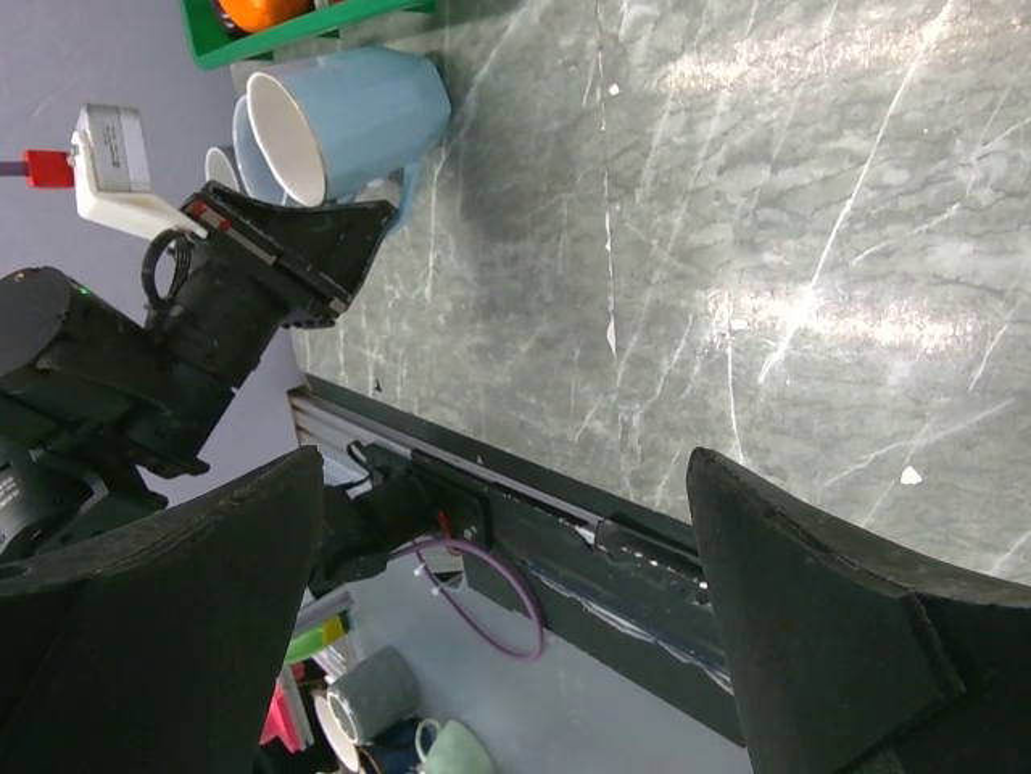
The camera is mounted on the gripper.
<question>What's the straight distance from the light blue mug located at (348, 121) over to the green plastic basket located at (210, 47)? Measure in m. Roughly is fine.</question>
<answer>0.31</answer>
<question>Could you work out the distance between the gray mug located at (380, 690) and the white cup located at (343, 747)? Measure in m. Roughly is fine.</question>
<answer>0.15</answer>
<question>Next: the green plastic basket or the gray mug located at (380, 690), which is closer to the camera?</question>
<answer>green plastic basket</answer>
